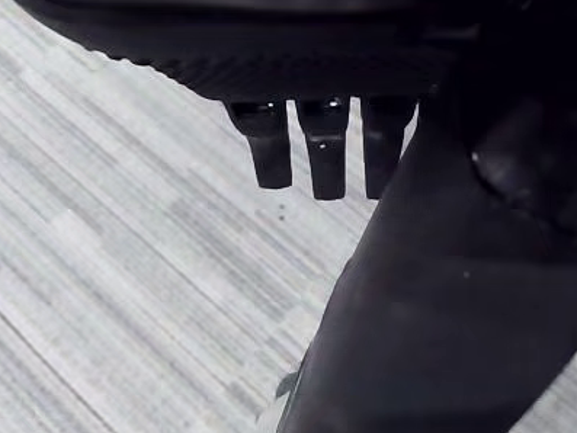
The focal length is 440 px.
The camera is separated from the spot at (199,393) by 61.5 centimeters.
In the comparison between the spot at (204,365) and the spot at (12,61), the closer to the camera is the spot at (204,365).
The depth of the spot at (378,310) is 9.1 centimeters.
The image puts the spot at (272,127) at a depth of 13.4 centimeters.
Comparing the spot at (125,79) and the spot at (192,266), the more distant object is the spot at (125,79).
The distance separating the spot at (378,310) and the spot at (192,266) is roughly 60.1 centimeters.
